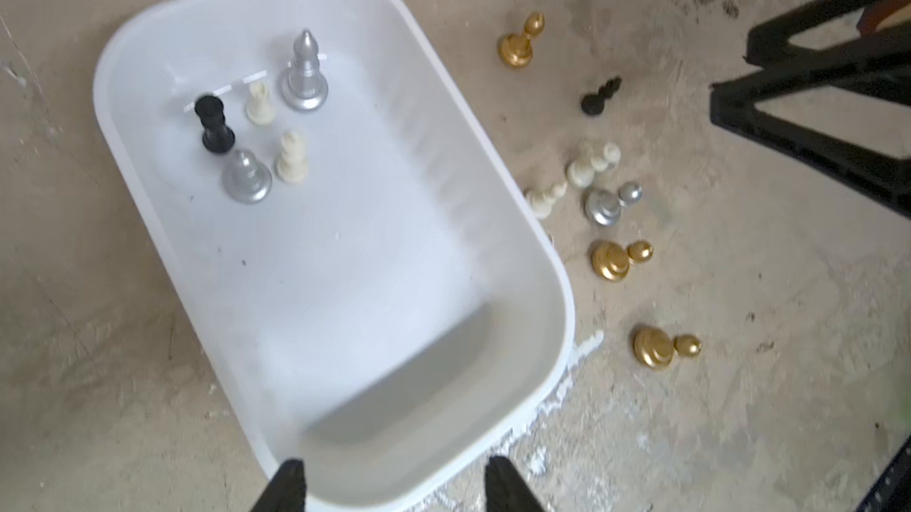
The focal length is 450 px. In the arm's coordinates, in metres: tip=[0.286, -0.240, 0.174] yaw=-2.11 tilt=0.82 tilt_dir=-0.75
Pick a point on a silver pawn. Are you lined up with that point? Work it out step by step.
Silver pawn: pixel (305, 88)
Going straight down, the gripper lands at: (335, 430)
Error right in the image ≈ -0.028 m
Error up in the image ≈ 0.181 m
Image right, in the arm's axes = (cos(yaw), sin(yaw)) = (cos(-2.11), sin(-2.11)) = (-0.513, -0.858)
Image up, in the arm's axes = (-sin(yaw), cos(yaw)) = (0.858, -0.513)
Move = error right × image right + error up × image up = -0.028 × (-0.513, -0.858) + 0.181 × (0.858, -0.513) = (0.170, -0.069) m
Target = tip + move = (0.286, -0.240) + (0.170, -0.069) = (0.456, -0.309) m
Length of the move = √(0.170² + (-0.069)²) = 0.183 m
Lined up (within 0.02 m)? 0.183 ≥ 0.02, so no
